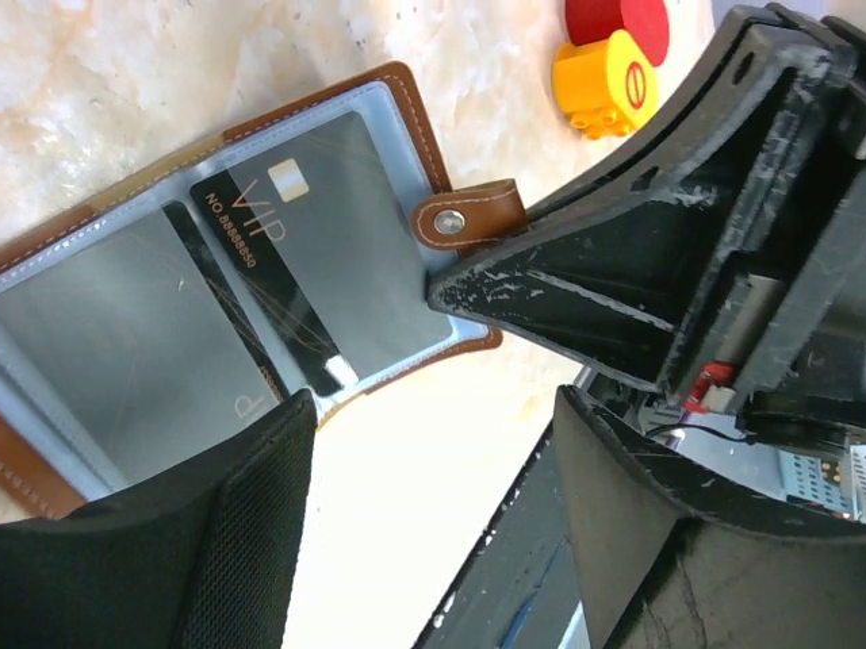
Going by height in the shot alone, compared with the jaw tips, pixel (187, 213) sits higher.
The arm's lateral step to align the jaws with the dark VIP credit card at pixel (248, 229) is 5.6 centimeters left.
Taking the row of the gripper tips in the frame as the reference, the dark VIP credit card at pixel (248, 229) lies above it.
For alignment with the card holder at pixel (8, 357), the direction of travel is left.
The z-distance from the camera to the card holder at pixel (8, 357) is 13.8 centimeters.
